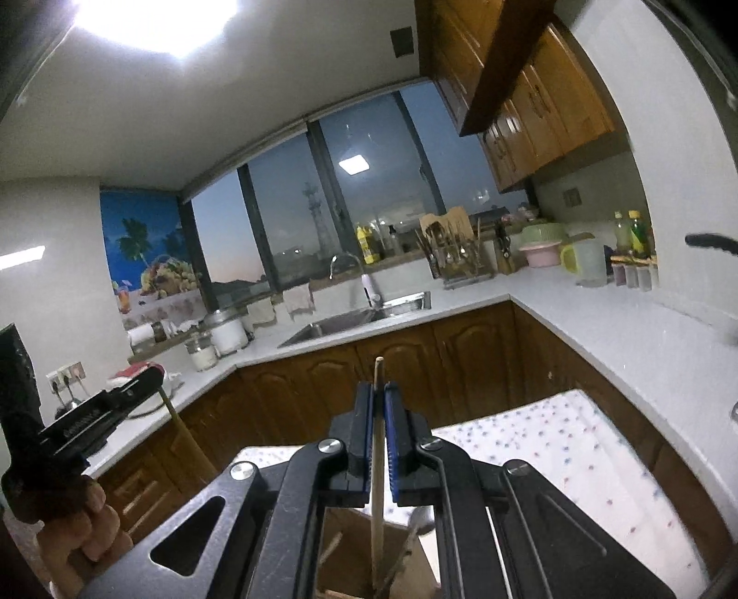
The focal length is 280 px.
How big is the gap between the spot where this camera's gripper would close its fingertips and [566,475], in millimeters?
357

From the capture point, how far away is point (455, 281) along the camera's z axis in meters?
1.50

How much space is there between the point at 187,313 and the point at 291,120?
5.552 feet

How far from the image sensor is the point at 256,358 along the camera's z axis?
55.12 inches

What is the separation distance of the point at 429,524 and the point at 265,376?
1407 mm

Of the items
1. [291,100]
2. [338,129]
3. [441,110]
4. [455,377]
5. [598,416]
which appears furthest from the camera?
[338,129]

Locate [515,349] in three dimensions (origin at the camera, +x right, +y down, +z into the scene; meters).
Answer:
(0.625, 0.148, 1.150)

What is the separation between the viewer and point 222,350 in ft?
5.41

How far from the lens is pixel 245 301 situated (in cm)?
206.0

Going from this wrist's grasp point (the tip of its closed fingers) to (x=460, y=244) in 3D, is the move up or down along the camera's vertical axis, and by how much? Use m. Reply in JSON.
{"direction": "up", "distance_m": 0.415}

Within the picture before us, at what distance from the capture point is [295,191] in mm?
1894

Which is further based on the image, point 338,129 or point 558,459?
point 338,129

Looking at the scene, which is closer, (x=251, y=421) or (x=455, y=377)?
(x=455, y=377)

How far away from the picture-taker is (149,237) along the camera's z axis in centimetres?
160.8

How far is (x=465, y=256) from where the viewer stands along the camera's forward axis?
142.0 cm

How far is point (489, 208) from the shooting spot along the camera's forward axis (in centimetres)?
165.5

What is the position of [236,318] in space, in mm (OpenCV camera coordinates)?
(-938, 16, 1764)

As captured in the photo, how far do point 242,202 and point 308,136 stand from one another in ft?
2.41

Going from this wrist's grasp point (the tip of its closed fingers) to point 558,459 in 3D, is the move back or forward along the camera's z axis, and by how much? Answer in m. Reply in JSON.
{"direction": "forward", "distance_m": 0.188}

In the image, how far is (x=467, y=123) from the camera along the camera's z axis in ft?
4.13

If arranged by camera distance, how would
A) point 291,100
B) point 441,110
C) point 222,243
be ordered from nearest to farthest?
point 291,100 < point 441,110 < point 222,243

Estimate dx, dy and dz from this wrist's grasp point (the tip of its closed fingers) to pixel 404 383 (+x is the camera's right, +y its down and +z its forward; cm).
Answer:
(13.6, 27.2, 115.4)

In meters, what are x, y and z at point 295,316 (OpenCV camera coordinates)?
(-0.545, 0.004, 1.899)

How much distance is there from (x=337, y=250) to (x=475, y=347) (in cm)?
117.8

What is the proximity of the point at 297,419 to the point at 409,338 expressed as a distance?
0.78m

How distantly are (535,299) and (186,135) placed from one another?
2.16 meters
